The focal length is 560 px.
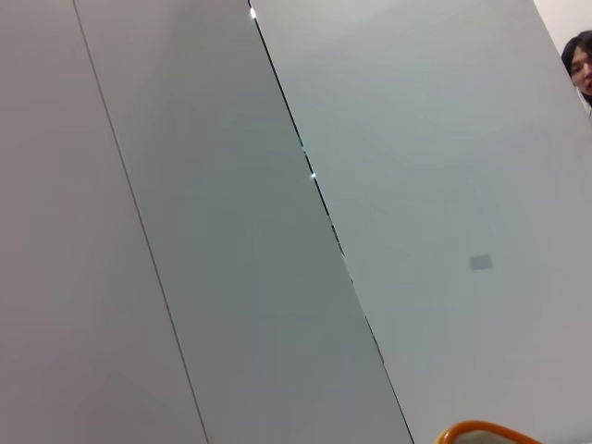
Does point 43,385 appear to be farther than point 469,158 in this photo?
No

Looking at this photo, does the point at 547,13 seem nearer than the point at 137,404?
No

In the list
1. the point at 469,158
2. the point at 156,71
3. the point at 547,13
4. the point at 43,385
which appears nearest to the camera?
the point at 43,385

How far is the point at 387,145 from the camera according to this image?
2.815 ft

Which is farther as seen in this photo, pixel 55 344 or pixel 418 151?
pixel 418 151

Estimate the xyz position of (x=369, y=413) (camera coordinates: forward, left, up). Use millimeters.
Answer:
(810, -114, -271)

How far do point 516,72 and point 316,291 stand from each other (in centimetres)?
41.5

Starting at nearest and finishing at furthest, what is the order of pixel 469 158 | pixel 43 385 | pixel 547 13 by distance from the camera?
pixel 43 385
pixel 469 158
pixel 547 13

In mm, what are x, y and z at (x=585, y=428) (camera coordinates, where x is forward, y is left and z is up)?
(763, -396, -275)

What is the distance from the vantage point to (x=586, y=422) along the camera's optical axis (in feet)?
2.500

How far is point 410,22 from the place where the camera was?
0.832 metres

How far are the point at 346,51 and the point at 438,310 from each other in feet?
1.366

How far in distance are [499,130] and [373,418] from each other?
17.60 inches

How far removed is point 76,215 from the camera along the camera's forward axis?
535 millimetres

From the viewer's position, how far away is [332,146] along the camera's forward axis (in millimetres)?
879

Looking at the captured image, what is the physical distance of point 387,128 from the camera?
854 millimetres

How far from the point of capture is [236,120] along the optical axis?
76.5 centimetres

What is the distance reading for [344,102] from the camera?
2.843 ft

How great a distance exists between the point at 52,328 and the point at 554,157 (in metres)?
0.657

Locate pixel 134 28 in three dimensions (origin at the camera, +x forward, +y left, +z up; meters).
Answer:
(0.670, 0.183, 0.232)

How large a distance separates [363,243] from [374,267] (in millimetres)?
41

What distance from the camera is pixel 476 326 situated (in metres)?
0.825

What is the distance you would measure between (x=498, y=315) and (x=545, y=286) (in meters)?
0.076
